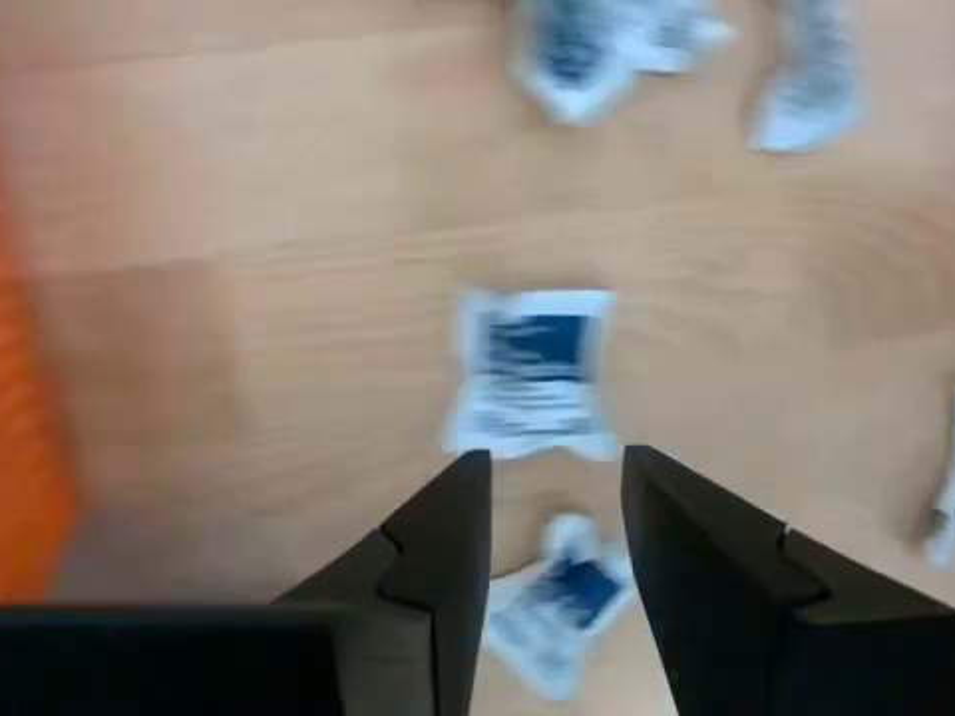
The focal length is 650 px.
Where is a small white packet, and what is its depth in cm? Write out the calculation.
Location: (526, 335)
Edge pixels: (532, 293), (532, 452)
Size in pixels = 452 - 293 = 159 px
Physical size ≈ 4.6 cm
Depth = focal length × physical size / size in pixels = 650 × 4.6 / 159 = 18.8 cm
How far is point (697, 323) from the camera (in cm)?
18.4
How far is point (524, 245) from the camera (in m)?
0.17
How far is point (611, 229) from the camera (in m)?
0.17
